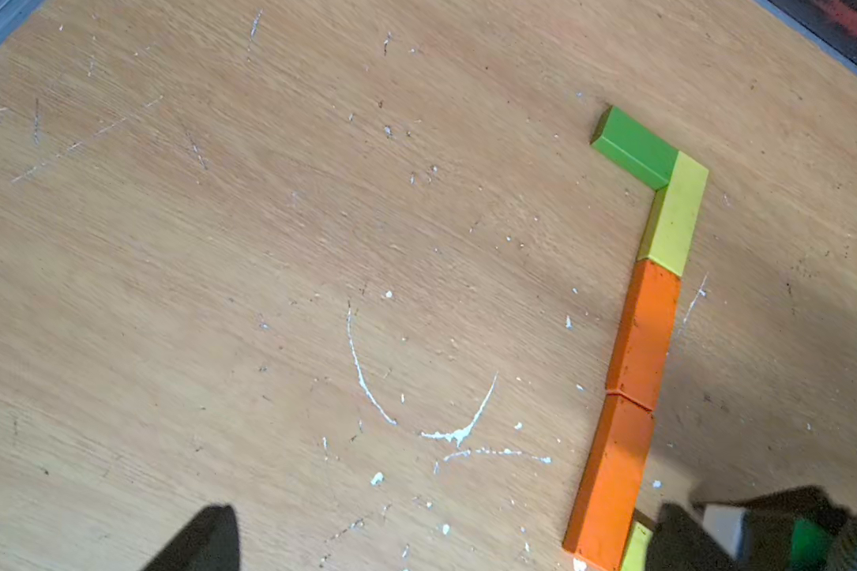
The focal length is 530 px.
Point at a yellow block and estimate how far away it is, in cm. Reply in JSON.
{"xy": [678, 200], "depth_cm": 38.6}
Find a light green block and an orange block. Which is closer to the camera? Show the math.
Light green block: pixel (625, 141), depth ≈ 38.3 cm
Orange block: pixel (625, 431), depth ≈ 32.3 cm
Depths: 32.3 < 38.3
Closer to the camera: orange block
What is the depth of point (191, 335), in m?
0.277
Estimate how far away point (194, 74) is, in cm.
31.5
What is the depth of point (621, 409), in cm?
32.6
